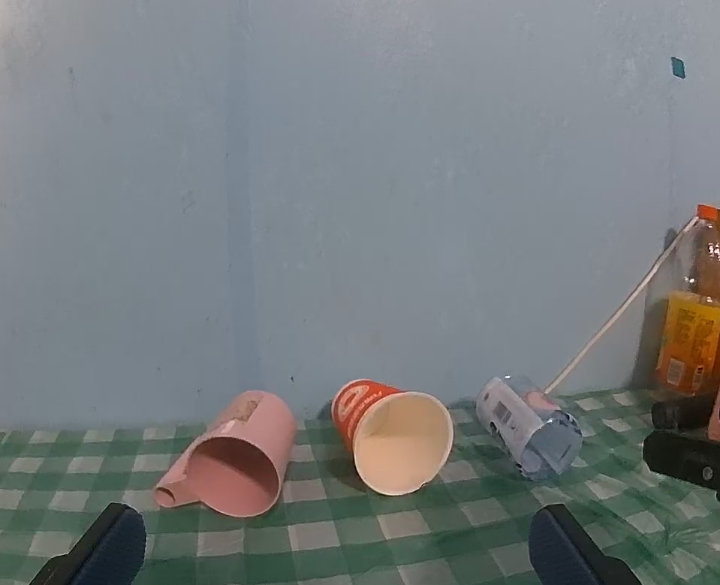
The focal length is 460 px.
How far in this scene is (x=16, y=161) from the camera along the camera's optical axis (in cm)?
36.4

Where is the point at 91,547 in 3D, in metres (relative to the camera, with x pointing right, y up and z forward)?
(-0.056, -0.051, 0.073)

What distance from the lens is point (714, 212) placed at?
0.47m

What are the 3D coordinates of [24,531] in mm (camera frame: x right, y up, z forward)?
(-266, -177, 255)

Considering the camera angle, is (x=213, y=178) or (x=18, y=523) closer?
(x=18, y=523)

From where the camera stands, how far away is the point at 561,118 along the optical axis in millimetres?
475

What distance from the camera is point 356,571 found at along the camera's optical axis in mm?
265

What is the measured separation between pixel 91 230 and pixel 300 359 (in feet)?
0.83

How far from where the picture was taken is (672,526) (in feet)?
0.93

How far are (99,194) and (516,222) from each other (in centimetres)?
43.4

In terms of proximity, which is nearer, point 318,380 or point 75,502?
point 75,502

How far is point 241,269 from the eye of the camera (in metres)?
0.44

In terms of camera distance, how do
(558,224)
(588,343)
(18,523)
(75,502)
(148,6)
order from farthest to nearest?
(588,343) → (558,224) → (148,6) → (75,502) → (18,523)

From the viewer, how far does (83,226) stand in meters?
0.40

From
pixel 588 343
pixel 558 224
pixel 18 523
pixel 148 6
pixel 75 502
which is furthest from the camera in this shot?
pixel 588 343

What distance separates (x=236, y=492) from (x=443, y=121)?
40.1cm

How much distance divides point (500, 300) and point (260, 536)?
35.4cm

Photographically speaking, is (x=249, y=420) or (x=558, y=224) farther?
(x=558, y=224)

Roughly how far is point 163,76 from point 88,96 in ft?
0.26

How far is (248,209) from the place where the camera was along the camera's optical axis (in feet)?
1.41

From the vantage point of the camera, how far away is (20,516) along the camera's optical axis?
0.27 meters

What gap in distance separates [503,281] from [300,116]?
0.28 metres

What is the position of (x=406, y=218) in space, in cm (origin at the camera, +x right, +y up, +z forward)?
(4.7, 7.6, 46.4)
